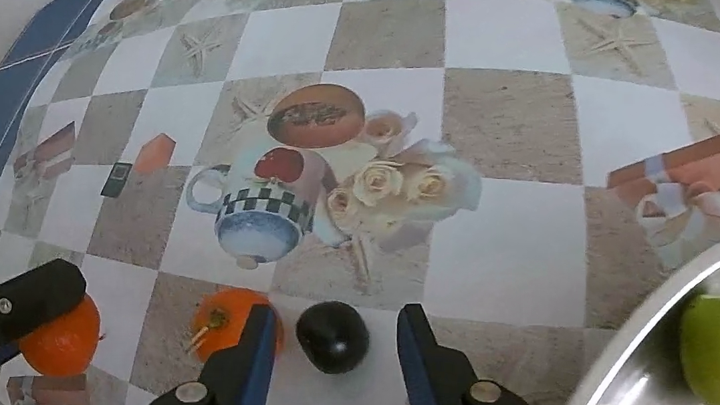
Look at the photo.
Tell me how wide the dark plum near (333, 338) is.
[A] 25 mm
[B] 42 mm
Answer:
A
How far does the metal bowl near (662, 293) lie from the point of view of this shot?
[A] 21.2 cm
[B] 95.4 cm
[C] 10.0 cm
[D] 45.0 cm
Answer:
C
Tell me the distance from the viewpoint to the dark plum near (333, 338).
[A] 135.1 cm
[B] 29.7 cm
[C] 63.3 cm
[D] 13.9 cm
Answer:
D
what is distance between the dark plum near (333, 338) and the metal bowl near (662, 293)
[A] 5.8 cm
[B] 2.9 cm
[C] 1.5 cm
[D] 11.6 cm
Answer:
D
